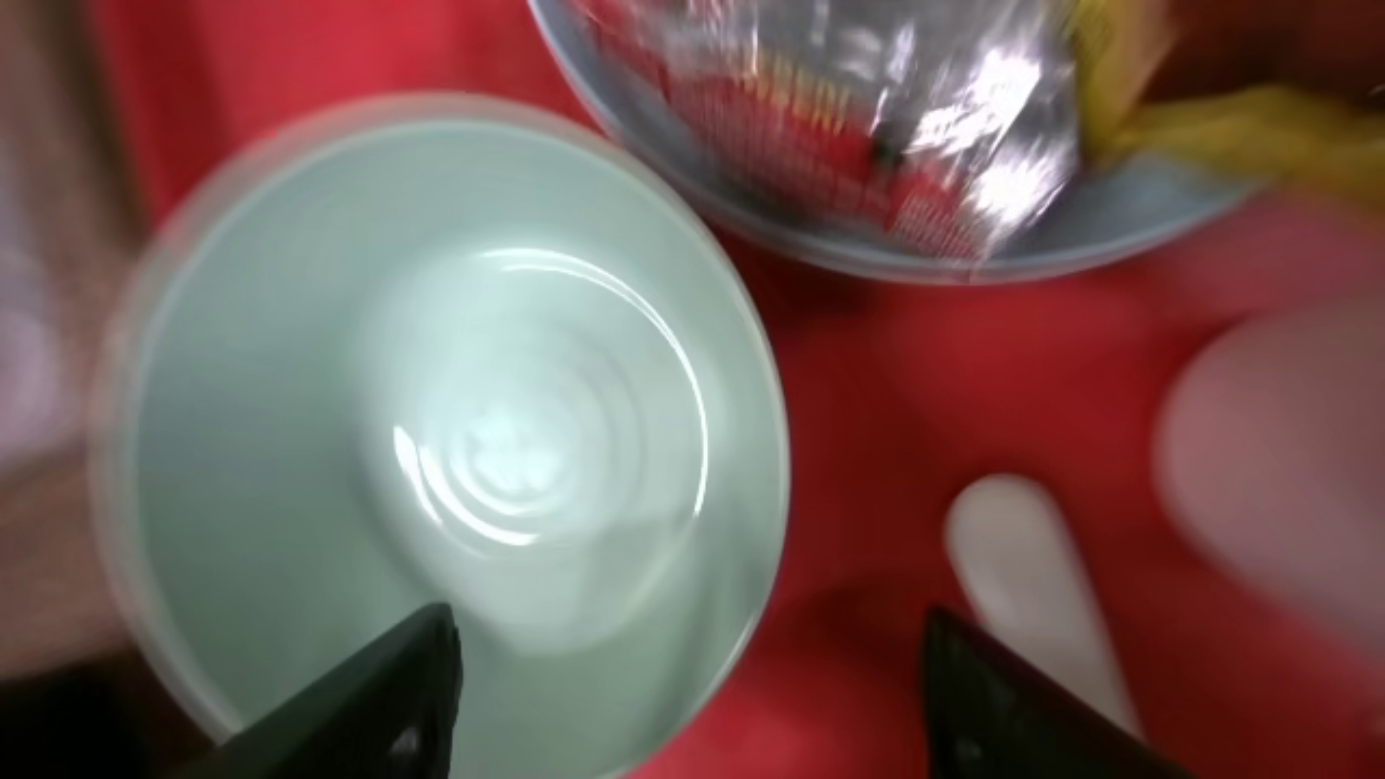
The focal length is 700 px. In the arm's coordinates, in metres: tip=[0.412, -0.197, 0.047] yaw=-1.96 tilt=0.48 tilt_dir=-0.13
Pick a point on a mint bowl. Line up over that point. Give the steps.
Mint bowl: pixel (455, 433)
Spot straight below the gripper: (715, 572)
Gap right in the image ≈ -0.063 m
Gap up in the image ≈ 0.024 m
Image right, in the arm's axes = (cos(yaw), sin(yaw)) = (cos(-1.96), sin(-1.96)) = (-0.379, -0.925)
Image up, in the arm's axes = (-sin(yaw), cos(yaw)) = (0.925, -0.379)
Move = gap right × image right + gap up × image up = -0.063 × (-0.379, -0.925) + 0.024 × (0.925, -0.379) = (0.046, 0.049) m
New position = tip + move = (0.412, -0.197) + (0.046, 0.049) = (0.458, -0.148) m
Distance to move = √(0.046² + 0.049²) = 0.067 m
Lined up before moving (within 0.02 m)? 0.067 ≥ 0.02, so no
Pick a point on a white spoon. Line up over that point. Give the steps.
White spoon: pixel (1039, 585)
Spot straight below the gripper: (715, 572)
Gap right in the image ≈ 0.065 m
Gap up in the image ≈ -0.005 m
Image right, in the arm's axes = (cos(yaw), sin(yaw)) = (cos(-1.96), sin(-1.96)) = (-0.379, -0.925)
Image up, in the arm's axes = (-sin(yaw), cos(yaw)) = (0.925, -0.379)
Move = gap right × image right + gap up × image up = 0.065 × (-0.379, -0.925) + (-0.005) × (0.925, -0.379) = (-0.029, -0.058) m
New position = tip + move = (0.412, -0.197) + (-0.029, -0.058) = (0.383, -0.255) m
Distance to move = √((-0.029)² + (-0.058)²) = 0.065 m
Lined up before moving (within 0.02 m)? 0.065 ≥ 0.02, so no
